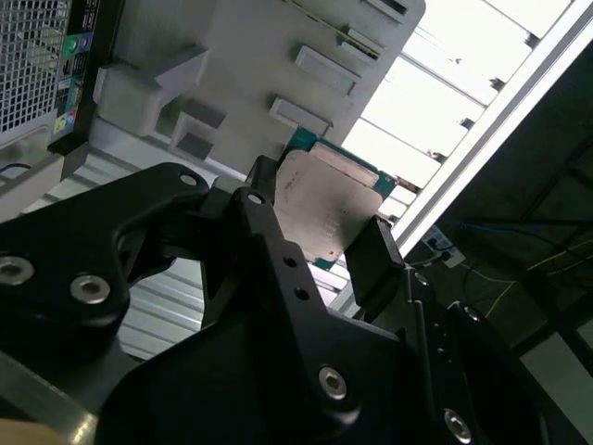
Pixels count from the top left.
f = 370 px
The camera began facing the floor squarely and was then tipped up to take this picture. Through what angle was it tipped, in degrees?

33

